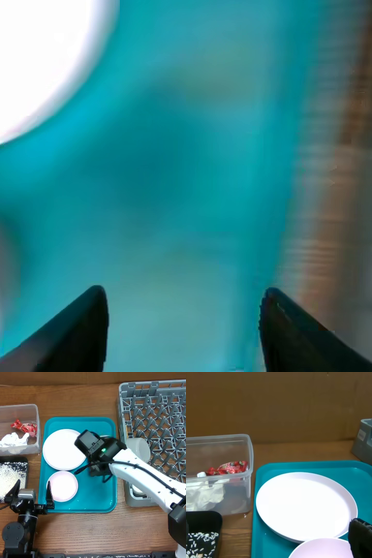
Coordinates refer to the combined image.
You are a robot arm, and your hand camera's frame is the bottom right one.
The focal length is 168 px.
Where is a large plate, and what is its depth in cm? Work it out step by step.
Location: (304, 503)
Opposite edges: (258, 513), (353, 498)
Size in pixels = √((353 − 258)² + (513 − 498)²) = 96 px
Actual size ≈ 18.3 cm
Depth = focal length × actual size ÷ size in pixels = 168 × 18.3 ÷ 96 = 32.0 cm
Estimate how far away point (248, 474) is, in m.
0.274
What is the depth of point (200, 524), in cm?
28.1
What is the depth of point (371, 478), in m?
0.415
